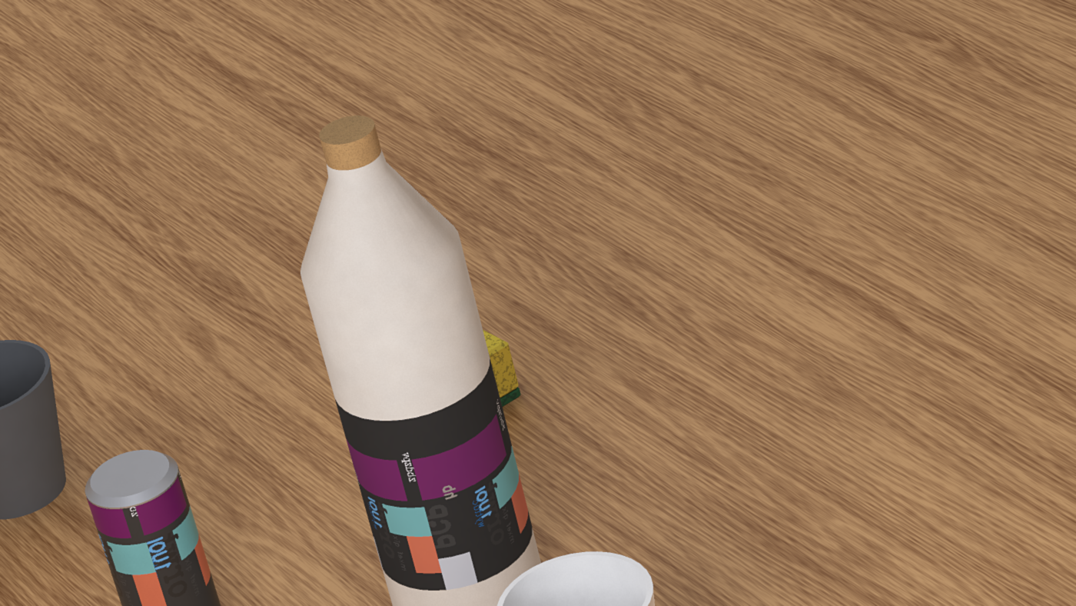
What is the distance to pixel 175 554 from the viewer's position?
2024 mm

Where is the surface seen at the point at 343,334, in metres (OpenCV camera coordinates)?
(-0.104, 0.017, 1.951)

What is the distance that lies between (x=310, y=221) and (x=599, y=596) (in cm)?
64.4

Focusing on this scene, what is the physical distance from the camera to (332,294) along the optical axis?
76.35 inches

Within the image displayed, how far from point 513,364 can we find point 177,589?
1.009 ft

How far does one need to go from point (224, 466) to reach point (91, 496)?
9.95 inches

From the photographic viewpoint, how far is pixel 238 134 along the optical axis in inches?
103.66

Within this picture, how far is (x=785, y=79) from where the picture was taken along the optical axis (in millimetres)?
2535

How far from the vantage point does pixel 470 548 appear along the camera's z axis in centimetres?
201.7

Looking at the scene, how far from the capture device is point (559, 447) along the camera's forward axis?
220.1 cm

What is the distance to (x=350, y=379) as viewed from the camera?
1.968 m

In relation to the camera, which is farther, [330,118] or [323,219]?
[330,118]

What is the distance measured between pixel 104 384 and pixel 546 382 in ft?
1.006

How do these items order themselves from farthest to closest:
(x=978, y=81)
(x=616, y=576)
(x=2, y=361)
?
(x=978, y=81) → (x=2, y=361) → (x=616, y=576)

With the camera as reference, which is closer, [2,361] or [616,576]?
[616,576]

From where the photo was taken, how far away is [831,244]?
91.96 inches

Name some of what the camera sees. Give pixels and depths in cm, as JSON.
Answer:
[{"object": "bottle", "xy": [413, 382], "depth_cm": 195.9}]

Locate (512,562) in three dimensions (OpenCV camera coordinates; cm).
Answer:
(-1.4, 14.4, 203.7)
